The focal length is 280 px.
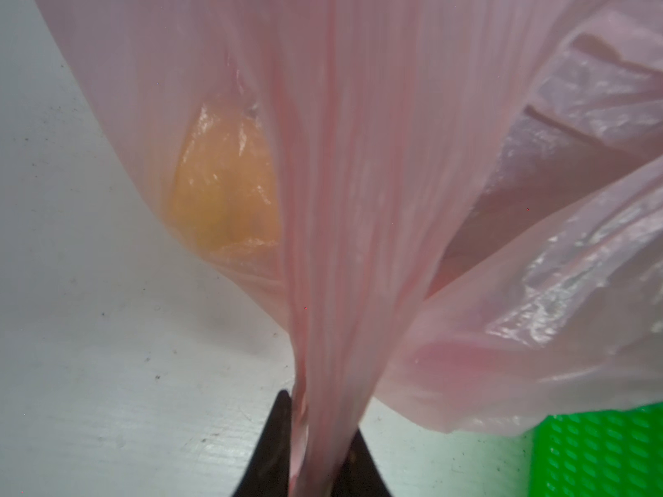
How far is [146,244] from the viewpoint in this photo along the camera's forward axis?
160 millimetres

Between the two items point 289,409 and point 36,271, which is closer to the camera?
point 289,409

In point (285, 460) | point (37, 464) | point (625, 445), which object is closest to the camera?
point (285, 460)

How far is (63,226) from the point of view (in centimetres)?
14.7

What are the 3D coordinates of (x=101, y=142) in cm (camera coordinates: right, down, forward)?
(-14.0, -6.1, 15.7)

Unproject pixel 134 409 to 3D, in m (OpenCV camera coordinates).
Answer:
(-0.111, 0.085, 0.149)

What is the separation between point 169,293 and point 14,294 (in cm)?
7.6

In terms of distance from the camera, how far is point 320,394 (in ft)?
0.285

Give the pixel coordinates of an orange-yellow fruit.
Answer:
(221,189)

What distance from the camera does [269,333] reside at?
17.9 centimetres

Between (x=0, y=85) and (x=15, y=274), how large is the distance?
0.340 feet

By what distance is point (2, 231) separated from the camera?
0.137 m

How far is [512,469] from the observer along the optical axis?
0.751ft

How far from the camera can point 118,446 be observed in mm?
145

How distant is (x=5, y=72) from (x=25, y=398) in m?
0.172

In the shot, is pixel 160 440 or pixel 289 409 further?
pixel 160 440

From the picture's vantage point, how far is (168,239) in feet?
0.538

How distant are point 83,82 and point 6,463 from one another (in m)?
0.199
